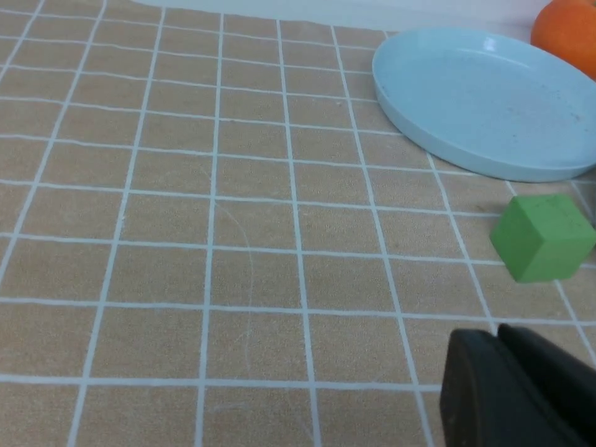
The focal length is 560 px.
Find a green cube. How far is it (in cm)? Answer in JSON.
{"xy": [542, 238], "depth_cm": 28.5}
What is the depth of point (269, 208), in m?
0.318
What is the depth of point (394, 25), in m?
0.504
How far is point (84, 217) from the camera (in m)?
0.293
